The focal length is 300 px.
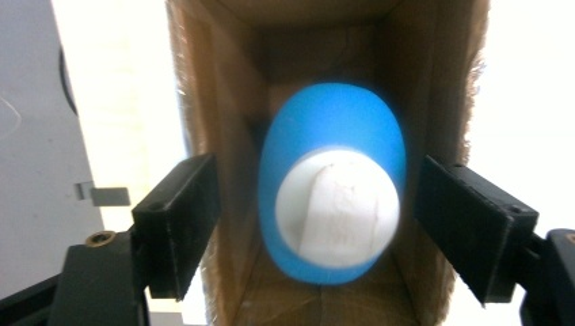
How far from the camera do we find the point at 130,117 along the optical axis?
30.0 centimetres

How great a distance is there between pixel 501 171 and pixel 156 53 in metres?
0.33

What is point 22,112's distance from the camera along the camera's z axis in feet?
3.32

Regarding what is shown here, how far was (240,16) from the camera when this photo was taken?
161 millimetres

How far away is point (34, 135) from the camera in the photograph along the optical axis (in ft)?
3.38

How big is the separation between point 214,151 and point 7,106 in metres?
1.32

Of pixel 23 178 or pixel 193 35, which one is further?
pixel 23 178

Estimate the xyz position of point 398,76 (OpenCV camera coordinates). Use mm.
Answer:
(64, -50, 171)

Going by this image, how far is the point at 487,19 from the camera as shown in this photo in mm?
90

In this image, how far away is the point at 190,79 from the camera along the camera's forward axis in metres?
0.10

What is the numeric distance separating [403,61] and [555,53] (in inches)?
6.57

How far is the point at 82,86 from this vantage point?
0.30m

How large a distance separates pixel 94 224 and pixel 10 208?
33.8 cm

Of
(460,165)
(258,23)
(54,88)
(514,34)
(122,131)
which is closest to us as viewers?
(460,165)

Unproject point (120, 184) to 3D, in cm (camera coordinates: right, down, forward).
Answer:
(-18.5, 2.3, 32.2)

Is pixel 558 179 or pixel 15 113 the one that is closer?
pixel 558 179

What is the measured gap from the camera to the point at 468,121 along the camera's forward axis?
0.10 meters
